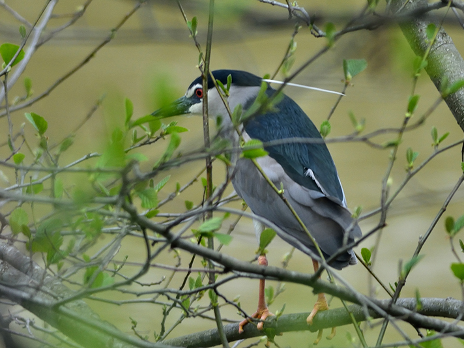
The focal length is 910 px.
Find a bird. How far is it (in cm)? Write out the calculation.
Pixel: (283, 169)
Endpoints: (220, 70), (328, 306)
Span in pixels = √((328 − 220)² + (306 − 70)²) = 260 px
Real span ≈ 41.0 cm
Distance from the camera = focal length × real span / span in pixels = 910 × 41.0 / 260 = 143.5 cm
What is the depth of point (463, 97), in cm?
128.3
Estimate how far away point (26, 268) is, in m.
1.089
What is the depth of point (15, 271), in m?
1.107
